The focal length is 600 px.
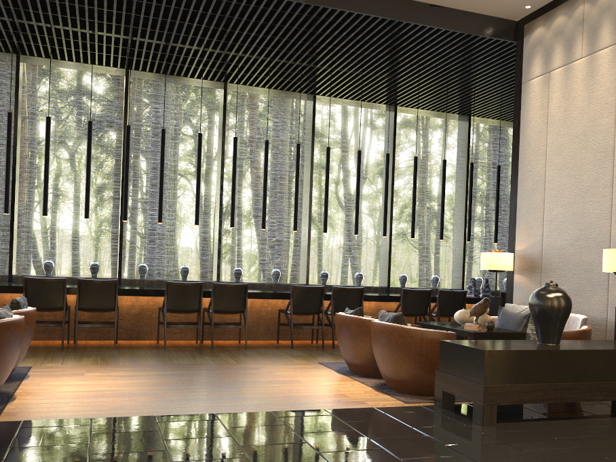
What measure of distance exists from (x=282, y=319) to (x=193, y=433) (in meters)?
5.00

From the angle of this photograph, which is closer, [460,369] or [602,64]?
[460,369]

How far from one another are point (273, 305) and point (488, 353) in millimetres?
4742

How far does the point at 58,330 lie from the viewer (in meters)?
7.54

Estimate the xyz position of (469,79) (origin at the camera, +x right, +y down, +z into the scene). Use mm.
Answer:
(2391, -2236, 9118)

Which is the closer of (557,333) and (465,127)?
(557,333)

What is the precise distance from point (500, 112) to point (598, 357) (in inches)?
287

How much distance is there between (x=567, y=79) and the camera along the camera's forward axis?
6762 millimetres

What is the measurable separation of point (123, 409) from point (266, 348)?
3.62m

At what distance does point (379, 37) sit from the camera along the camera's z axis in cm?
778

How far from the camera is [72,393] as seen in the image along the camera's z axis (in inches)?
177

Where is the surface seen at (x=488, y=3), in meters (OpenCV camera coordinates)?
(2.08, -2.62, 7.17)

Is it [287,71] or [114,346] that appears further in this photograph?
[287,71]

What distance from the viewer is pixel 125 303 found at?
25.7 feet

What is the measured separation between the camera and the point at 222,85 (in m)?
9.75

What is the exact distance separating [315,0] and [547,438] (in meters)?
5.07

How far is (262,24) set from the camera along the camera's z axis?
7939 millimetres

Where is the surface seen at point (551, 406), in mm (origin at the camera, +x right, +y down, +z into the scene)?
(1954, 1406, 4771)

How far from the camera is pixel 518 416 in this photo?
171 inches

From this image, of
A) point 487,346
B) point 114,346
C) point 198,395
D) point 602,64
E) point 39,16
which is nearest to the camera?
point 487,346

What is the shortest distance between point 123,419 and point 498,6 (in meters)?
6.19

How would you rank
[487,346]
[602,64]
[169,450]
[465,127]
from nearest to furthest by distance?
[169,450], [487,346], [602,64], [465,127]

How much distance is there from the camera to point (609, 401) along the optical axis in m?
5.04
